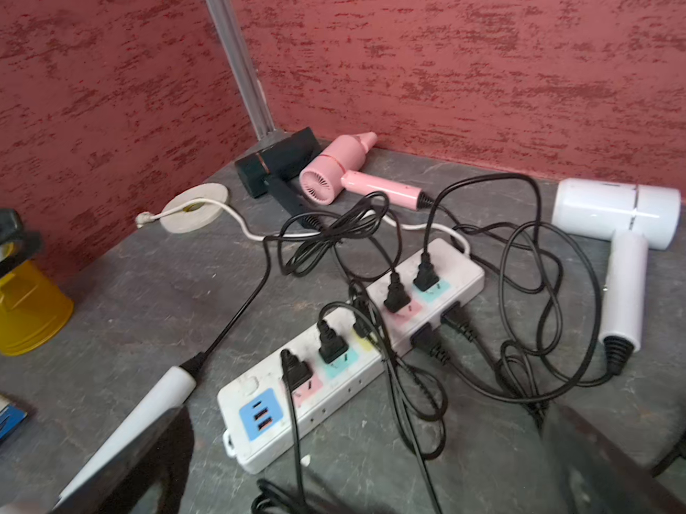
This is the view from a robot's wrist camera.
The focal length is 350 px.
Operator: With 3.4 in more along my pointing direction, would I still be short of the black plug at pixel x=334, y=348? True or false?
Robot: true
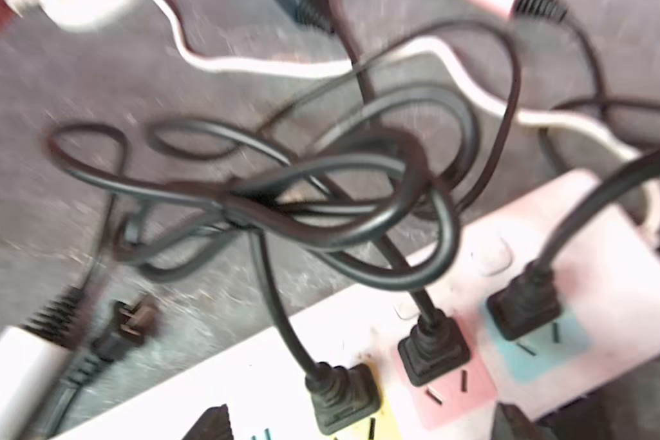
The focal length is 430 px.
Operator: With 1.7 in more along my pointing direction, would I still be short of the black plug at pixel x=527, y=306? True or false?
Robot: true
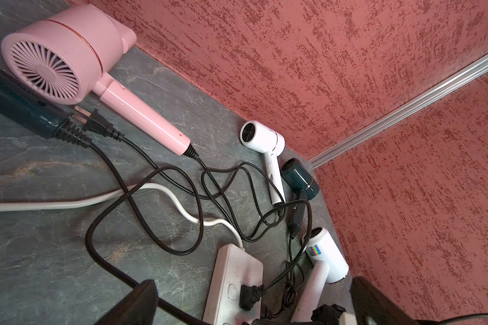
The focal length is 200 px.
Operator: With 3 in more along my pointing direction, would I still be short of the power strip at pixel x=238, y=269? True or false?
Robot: true
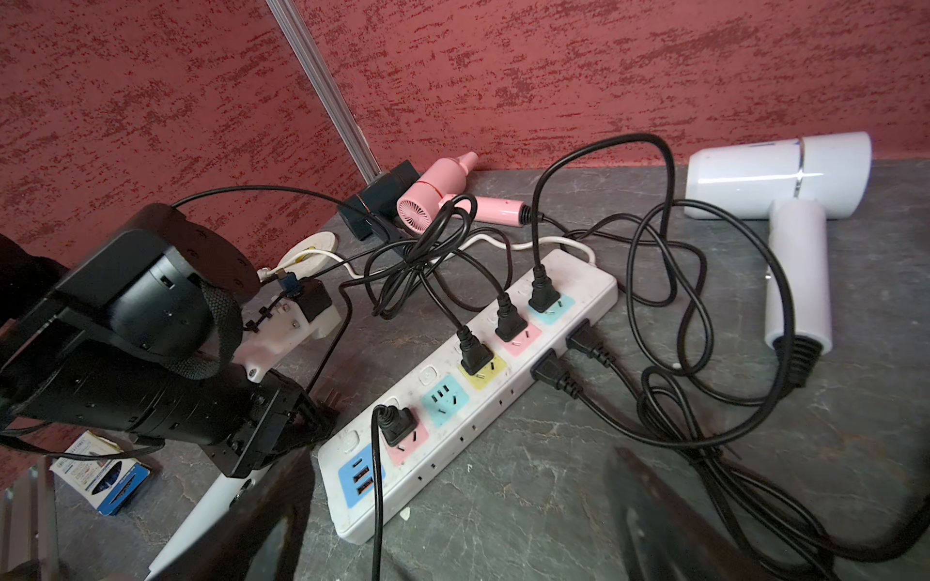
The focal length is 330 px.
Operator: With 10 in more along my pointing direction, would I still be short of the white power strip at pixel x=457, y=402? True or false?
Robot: false
